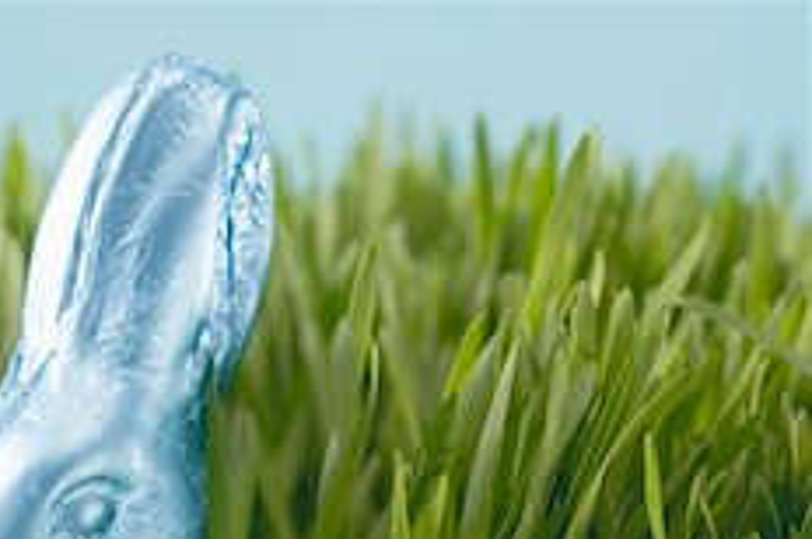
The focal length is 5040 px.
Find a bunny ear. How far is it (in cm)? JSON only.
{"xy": [159, 232], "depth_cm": 78.7}
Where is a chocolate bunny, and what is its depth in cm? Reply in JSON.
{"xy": [120, 449], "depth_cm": 78.0}
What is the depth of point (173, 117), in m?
0.797
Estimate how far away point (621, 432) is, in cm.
79.7
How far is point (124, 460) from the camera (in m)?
0.780
